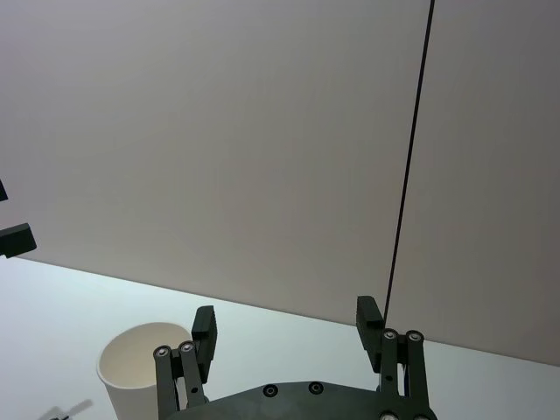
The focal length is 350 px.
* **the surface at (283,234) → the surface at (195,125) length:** 0.205 meters
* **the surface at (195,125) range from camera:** 0.503 meters
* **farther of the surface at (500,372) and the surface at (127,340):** the surface at (500,372)
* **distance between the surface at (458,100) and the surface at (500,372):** 0.349 meters
